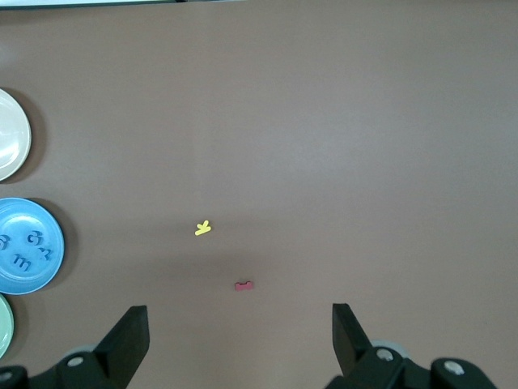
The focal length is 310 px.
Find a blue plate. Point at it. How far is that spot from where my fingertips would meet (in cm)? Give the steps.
Where the fingertips would meet: pixel (240, 310), depth ≈ 16.4 cm
Blue plate: pixel (31, 235), depth ≈ 64.5 cm
Ahead = object depth − fingertip depth = 64.5 − 16.4 = 48.1 cm
Right of the fingertips ≈ -46.7 cm
Down from the fingertips ≈ 2.3 cm
Distance = √(ahead² + right² + down²) = √(48.1² + (-46.7)² + 2.3²) = 67.1 cm
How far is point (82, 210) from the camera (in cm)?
64.6
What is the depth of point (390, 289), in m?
0.641
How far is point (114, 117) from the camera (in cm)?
63.4
